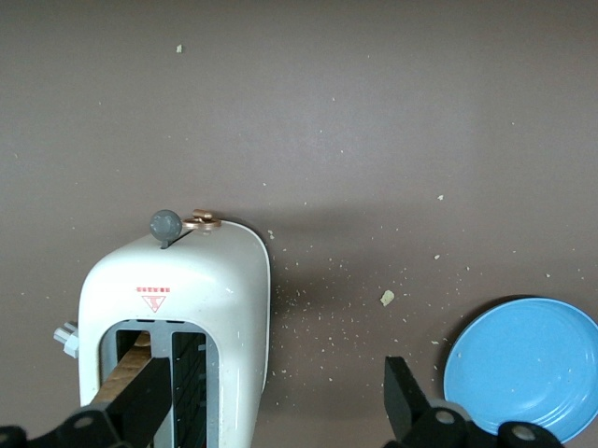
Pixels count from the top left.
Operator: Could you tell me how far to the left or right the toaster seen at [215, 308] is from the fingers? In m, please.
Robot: 0.052 m left
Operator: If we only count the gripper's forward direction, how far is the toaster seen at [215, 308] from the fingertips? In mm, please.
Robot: 96 mm
